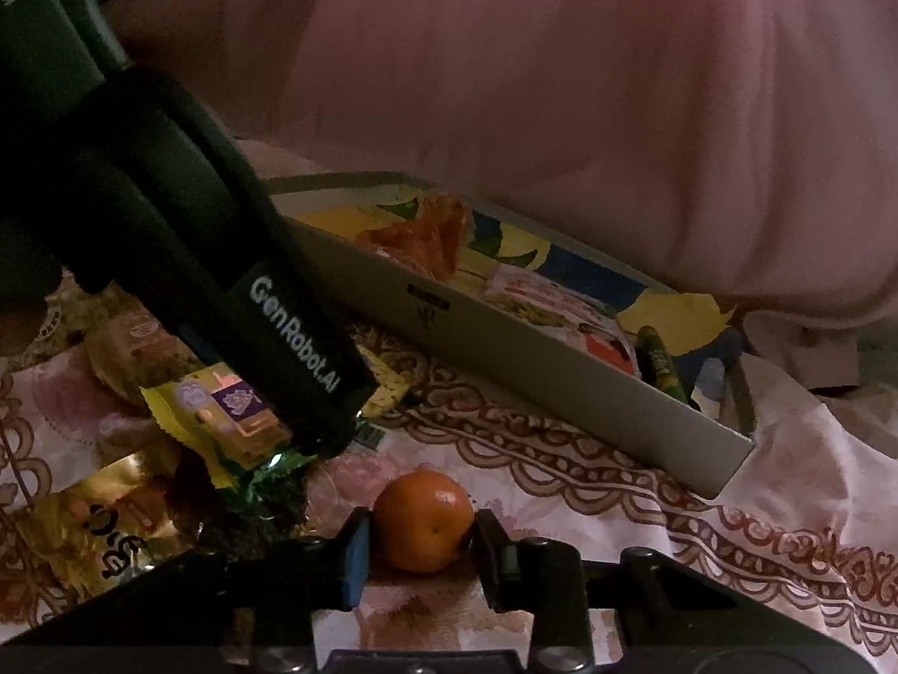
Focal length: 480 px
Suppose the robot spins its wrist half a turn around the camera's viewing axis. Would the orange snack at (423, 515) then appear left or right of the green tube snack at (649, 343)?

right

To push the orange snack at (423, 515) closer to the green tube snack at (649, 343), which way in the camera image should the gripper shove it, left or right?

right

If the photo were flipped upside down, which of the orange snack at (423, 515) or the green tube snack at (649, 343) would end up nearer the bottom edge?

the green tube snack

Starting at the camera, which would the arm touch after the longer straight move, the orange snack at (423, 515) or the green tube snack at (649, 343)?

the green tube snack

